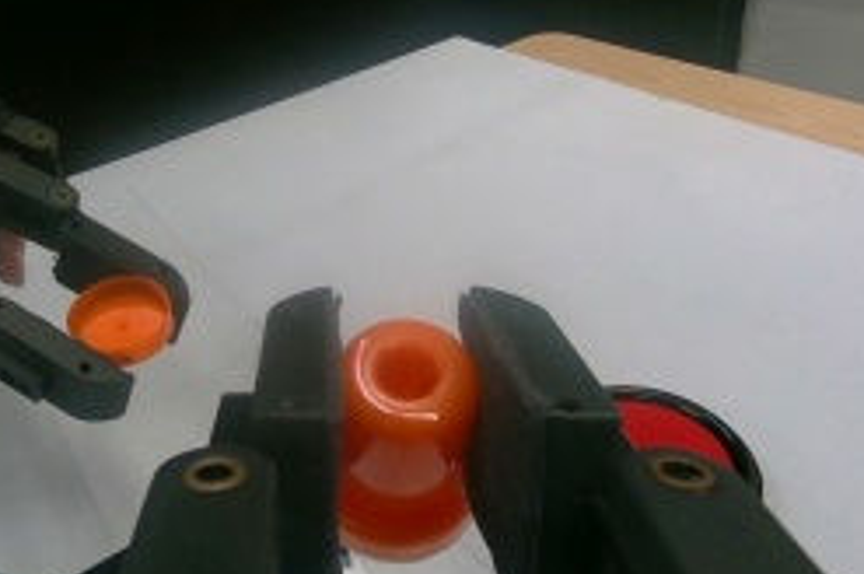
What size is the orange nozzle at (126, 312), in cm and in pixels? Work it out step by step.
Physical size ~ 2.3 cm
Edge pixels: (103, 351), (146, 279)
Size in pixels = sqrt((146 - 103)**2 + (351 - 279)**2) = 84 px
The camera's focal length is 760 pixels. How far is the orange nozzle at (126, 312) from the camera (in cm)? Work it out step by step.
Distance from the camera = focal length * physical size / size in pixels = 760 * 2.3 / 84 = 20.8 cm
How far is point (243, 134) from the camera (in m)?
0.508
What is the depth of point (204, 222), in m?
0.422
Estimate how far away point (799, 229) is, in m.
0.333
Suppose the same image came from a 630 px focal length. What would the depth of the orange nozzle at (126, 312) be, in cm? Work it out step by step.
Distance from the camera = focal length * physical size / size in pixels = 630 * 2.3 / 84 = 17.2 cm
